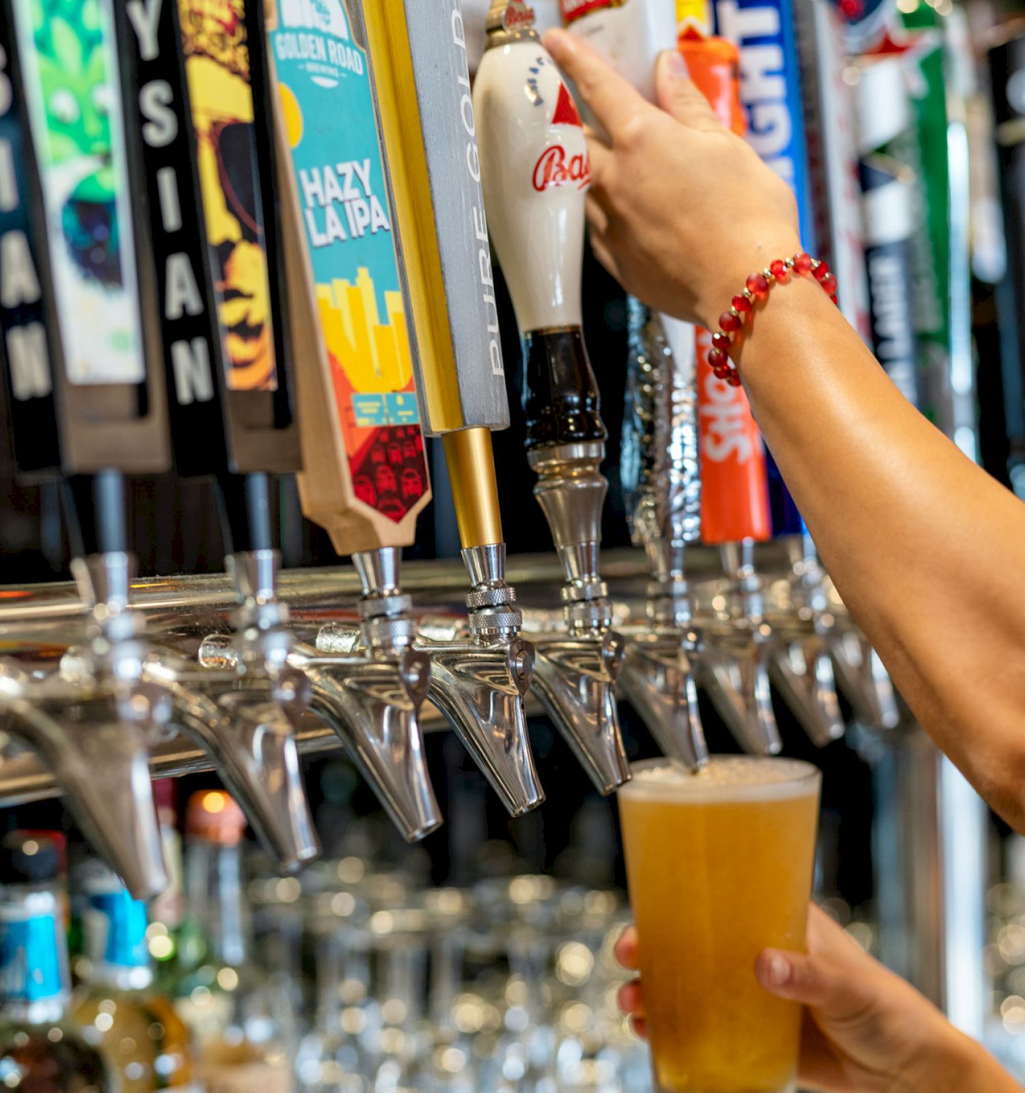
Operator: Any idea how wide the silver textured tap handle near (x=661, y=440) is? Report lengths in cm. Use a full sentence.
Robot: Measured across, the silver textured tap handle near (x=661, y=440) comes to 3.3 cm.
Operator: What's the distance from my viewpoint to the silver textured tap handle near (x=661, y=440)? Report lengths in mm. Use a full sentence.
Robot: The distance from the camera to the silver textured tap handle near (x=661, y=440) is 988 mm.
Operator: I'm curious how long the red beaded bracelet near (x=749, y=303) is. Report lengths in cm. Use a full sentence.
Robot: A ruler laid along the red beaded bracelet near (x=749, y=303) would read about 6.2 cm.
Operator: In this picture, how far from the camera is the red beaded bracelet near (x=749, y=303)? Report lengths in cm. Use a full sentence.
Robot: The distance from the camera to the red beaded bracelet near (x=749, y=303) is 89.1 cm.
